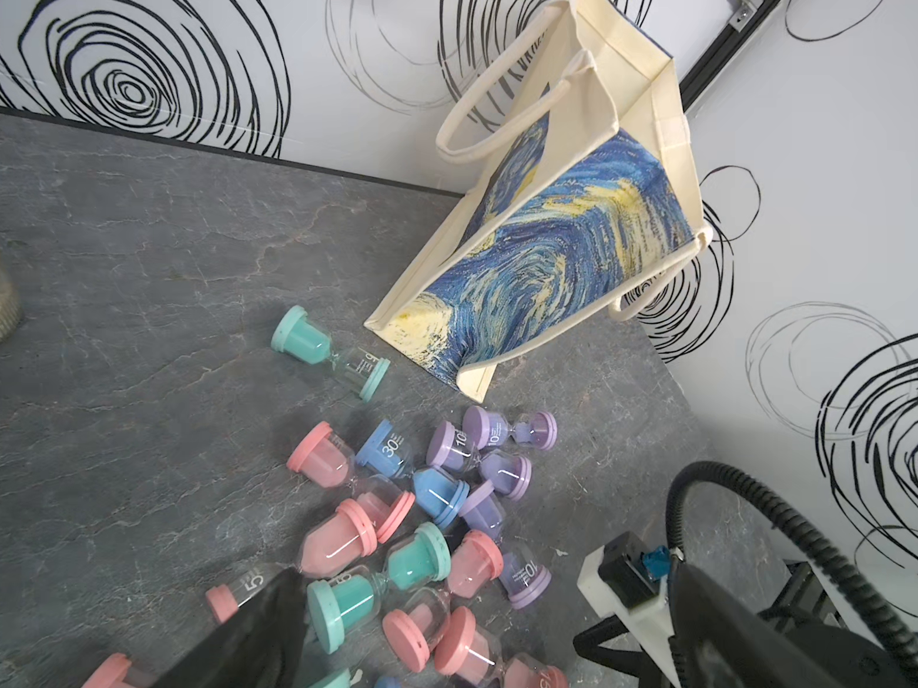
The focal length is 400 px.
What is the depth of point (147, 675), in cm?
23.5
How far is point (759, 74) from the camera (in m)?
0.634
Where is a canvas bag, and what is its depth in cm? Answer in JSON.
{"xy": [575, 221], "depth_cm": 34.6}
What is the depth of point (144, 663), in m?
0.237
